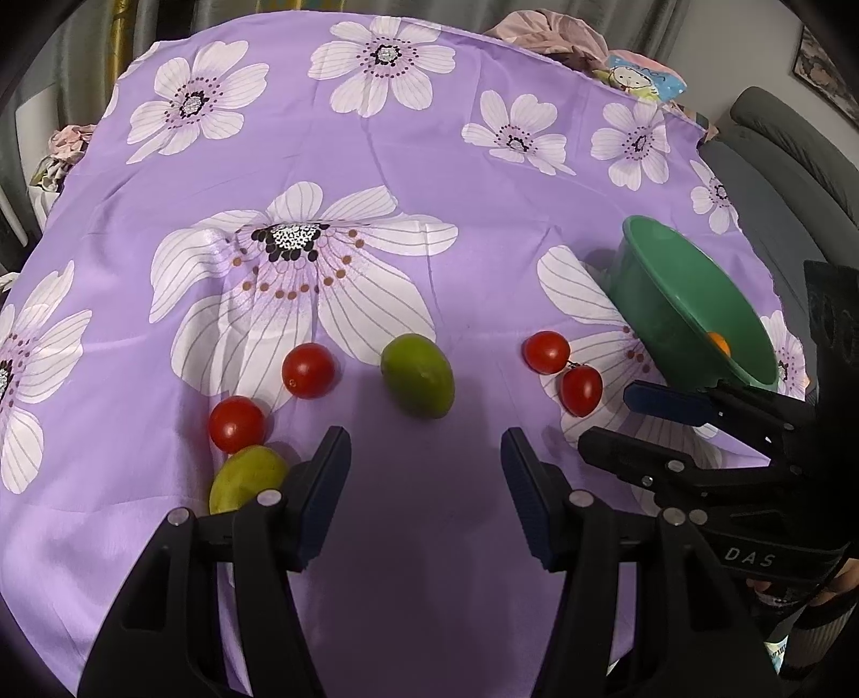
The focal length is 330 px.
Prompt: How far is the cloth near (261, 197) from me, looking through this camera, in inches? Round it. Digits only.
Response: 10

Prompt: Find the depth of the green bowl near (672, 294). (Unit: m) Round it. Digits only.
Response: 0.17

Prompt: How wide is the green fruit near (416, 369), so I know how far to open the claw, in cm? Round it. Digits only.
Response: 3

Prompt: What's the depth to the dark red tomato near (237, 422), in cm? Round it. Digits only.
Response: 13

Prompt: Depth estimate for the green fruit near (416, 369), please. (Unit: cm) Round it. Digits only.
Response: 16

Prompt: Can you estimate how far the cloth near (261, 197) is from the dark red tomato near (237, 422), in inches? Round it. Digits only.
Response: 9

